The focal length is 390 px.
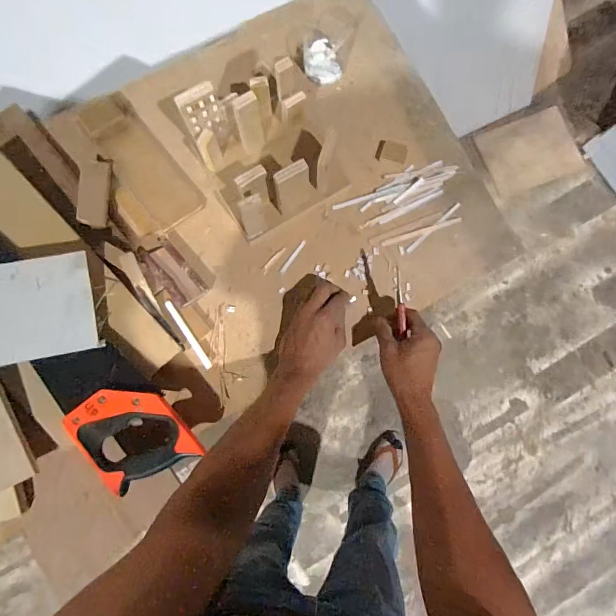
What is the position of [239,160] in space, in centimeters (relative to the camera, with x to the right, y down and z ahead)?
(-9.9, -21.3, 57.0)

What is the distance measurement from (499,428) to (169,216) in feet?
3.870

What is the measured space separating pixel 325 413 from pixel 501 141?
1.101 metres

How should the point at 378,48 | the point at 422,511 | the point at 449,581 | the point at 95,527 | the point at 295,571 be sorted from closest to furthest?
the point at 449,581 < the point at 422,511 < the point at 95,527 < the point at 378,48 < the point at 295,571

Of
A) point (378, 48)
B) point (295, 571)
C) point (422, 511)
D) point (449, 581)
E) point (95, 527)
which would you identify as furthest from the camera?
point (295, 571)

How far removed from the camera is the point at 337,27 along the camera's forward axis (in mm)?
610

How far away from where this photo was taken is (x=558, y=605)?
1173 millimetres

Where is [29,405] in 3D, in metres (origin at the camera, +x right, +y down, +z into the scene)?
(-0.349, 0.122, 0.492)

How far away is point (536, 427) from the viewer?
1.244 metres

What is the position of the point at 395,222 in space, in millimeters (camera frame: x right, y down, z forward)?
(129, -126, 579)

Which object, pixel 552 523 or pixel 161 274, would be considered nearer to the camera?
pixel 161 274

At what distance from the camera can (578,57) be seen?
4.397ft

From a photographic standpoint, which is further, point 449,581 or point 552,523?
point 552,523

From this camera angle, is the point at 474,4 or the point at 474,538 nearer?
the point at 474,538

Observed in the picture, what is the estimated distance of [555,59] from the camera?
131.7cm

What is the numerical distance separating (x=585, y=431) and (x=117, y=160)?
1461mm

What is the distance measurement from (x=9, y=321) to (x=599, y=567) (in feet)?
5.304

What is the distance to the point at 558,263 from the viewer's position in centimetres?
129.4

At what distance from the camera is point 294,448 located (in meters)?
1.204

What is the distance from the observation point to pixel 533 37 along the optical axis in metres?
1.222

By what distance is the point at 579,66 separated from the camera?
4.402 feet

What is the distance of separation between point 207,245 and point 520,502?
1.257m

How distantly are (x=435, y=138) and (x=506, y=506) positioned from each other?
1165 mm
